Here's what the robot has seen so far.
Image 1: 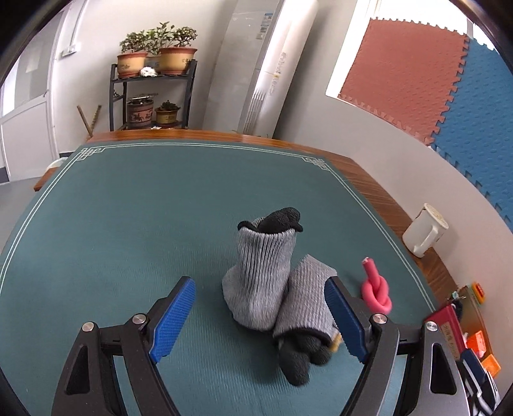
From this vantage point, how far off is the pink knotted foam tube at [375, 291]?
8.6 inches
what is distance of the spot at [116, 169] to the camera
11.9 inches
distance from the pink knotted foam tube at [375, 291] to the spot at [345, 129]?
31.1 inches
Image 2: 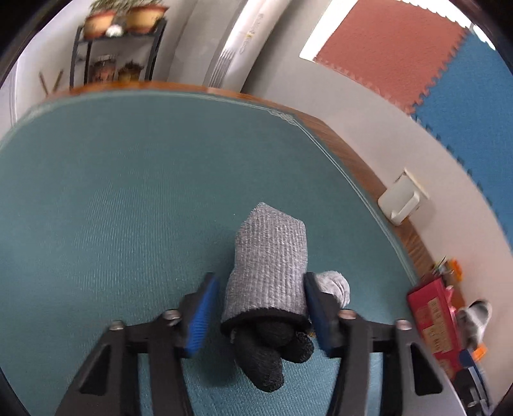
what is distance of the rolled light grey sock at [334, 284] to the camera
5.1 inches
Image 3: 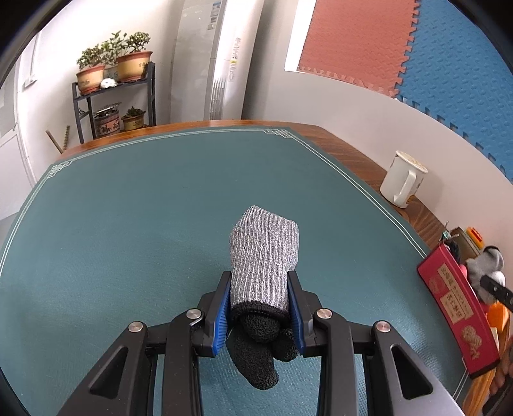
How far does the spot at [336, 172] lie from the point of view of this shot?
15.2 inches
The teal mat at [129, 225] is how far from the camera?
8.1 inches
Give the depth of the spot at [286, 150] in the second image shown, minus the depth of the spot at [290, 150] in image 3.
-4.2 inches
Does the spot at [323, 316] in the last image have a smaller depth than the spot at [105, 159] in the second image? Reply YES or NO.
YES
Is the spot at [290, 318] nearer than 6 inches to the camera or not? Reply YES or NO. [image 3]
YES
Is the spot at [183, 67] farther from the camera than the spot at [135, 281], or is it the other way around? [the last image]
The spot at [183, 67]
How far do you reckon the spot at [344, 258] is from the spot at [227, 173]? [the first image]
10.2 inches
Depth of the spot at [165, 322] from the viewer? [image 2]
2.7 inches
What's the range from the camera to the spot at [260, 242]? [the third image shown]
4.8 inches
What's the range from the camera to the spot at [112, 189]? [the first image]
10.2 inches
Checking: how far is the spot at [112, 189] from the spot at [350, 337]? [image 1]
14.1 inches
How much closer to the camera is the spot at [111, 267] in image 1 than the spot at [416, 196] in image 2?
4.3 inches
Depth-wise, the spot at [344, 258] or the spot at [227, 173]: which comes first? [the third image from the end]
The spot at [344, 258]
